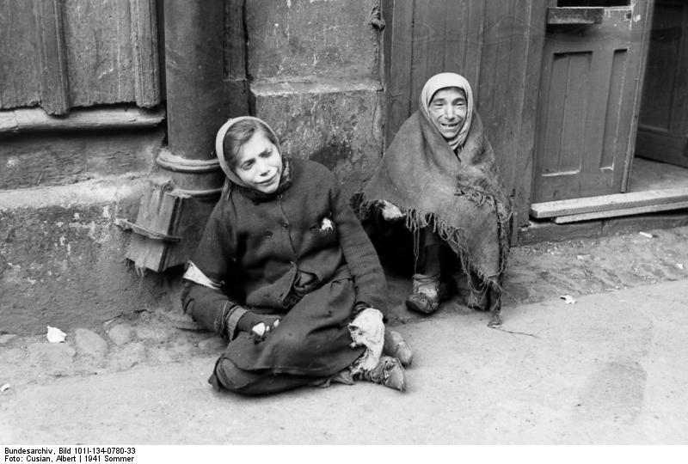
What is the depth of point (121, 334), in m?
3.887
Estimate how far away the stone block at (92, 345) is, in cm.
379.9
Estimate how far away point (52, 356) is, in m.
3.682
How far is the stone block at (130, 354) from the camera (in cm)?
373.1
